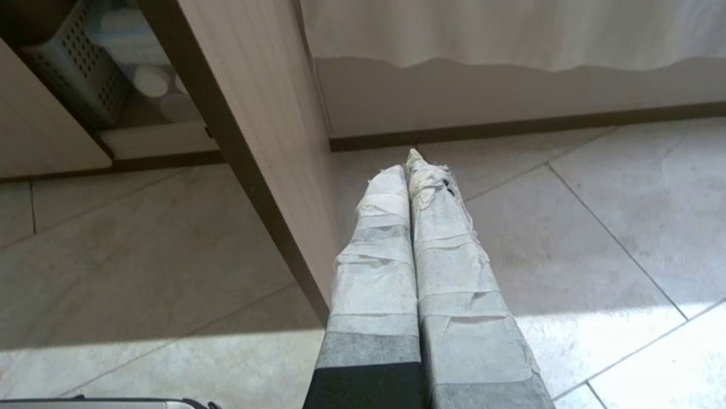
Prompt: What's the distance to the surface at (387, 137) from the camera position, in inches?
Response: Maybe 35.9 in.

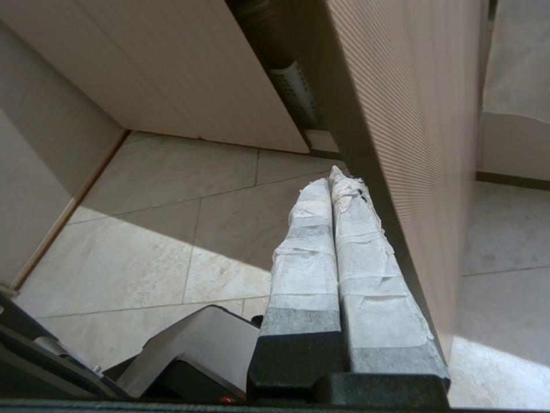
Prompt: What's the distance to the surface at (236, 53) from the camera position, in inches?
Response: Maybe 30.4 in.

